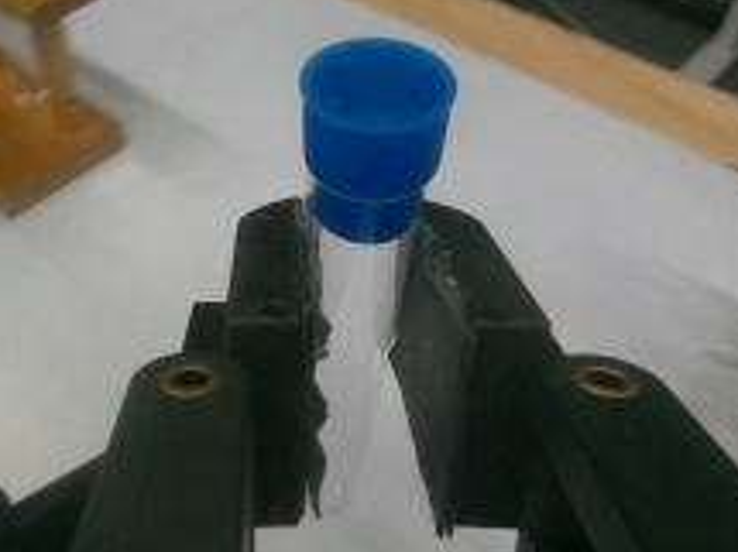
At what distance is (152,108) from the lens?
36.0 cm

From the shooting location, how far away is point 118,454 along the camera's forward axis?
0.060 metres

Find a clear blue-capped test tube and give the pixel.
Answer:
(369,241)

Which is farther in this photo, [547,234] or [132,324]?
[547,234]

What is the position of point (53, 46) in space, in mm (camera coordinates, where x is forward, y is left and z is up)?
(289, 130, 95)

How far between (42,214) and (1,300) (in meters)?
0.048

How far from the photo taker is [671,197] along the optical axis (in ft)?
1.170

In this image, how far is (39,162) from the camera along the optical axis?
0.995 ft

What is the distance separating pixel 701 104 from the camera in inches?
17.54

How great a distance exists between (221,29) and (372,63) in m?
0.377

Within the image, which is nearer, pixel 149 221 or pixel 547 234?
pixel 149 221

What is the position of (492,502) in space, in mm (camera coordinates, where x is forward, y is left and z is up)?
(85, -13, -24)

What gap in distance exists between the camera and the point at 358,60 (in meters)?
0.069

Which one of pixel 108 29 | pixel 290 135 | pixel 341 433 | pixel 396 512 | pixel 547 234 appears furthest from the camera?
pixel 108 29

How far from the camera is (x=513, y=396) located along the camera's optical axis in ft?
0.258

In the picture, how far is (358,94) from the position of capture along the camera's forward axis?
0.229 feet

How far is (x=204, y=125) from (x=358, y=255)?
11.68 inches

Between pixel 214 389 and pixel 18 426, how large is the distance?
205mm
